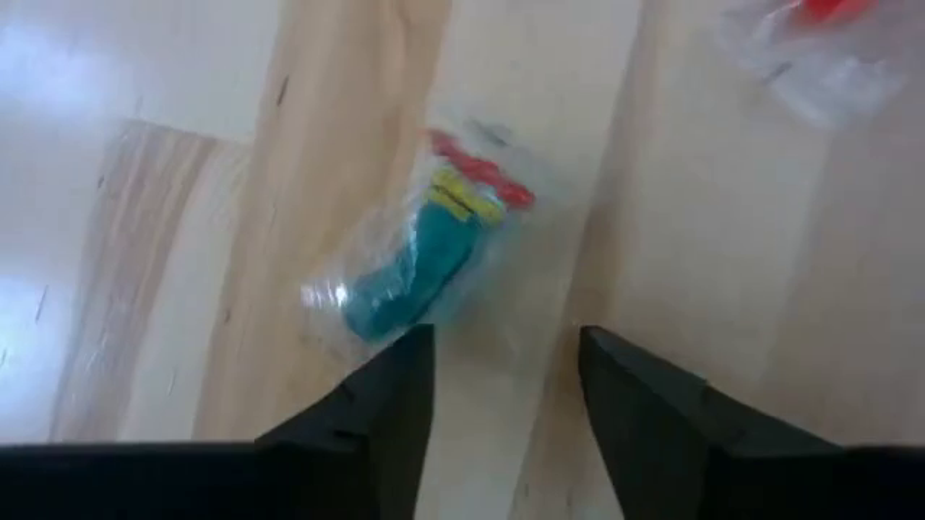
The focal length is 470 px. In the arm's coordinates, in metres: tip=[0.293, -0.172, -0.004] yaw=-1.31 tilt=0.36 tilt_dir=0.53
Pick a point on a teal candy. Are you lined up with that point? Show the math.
Teal candy: pixel (412, 267)
Spot straight below the gripper: (510, 343)
Offset right in the image ≈ -0.021 m
Offset up in the image ≈ 0.018 m
Image right, in the arm's axes = (cos(yaw), sin(yaw)) = (cos(-1.31), sin(-1.31)) = (0.258, -0.966)
Image up, in the arm's axes = (-sin(yaw), cos(yaw)) = (0.966, 0.258)
Move = offset right * image right + offset up * image up = -0.021 * (0.258, -0.966) + 0.018 * (0.966, 0.258) = (0.012, 0.025) m
New position = tip + move = (0.293, -0.172) + (0.012, 0.025) = (0.305, -0.147) m
Length of the move = sqrt(0.012^2 + 0.025^2) = 0.028 m
Lined up (within 0.02 m)? 0.028 >= 0.02, so no
